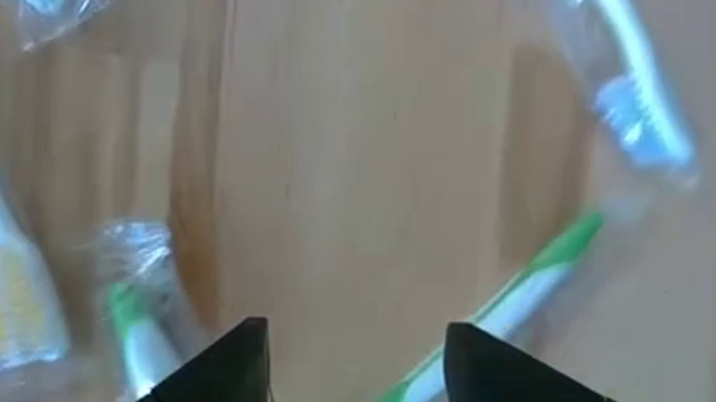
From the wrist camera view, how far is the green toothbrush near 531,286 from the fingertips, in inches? Approximately 3.4 inches.
